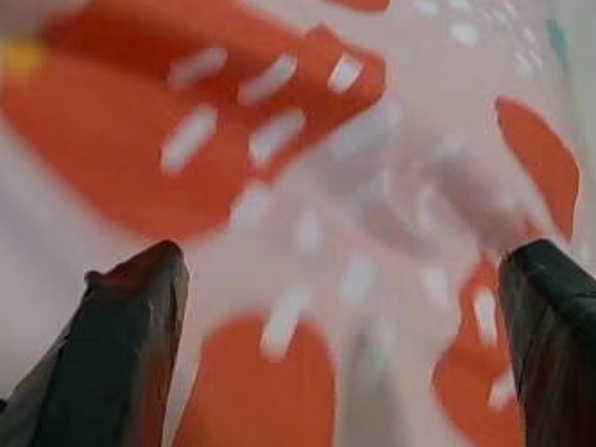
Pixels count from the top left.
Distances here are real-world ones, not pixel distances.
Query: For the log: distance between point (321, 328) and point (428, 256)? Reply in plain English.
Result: Between point (321, 328) and point (428, 256), the distance is 1.8 inches.
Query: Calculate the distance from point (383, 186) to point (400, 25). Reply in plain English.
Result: A string stretched from point (383, 186) to point (400, 25) would measure 3.2 inches.
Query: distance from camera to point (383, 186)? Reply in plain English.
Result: The image puts point (383, 186) at a depth of 8.5 inches.
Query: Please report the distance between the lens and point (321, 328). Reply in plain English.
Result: Point (321, 328) has a depth from the camera of 7.1 inches.
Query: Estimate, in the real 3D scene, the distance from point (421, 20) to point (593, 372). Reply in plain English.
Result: The vector from point (421, 20) to point (593, 372) has a length of 8.7 inches.
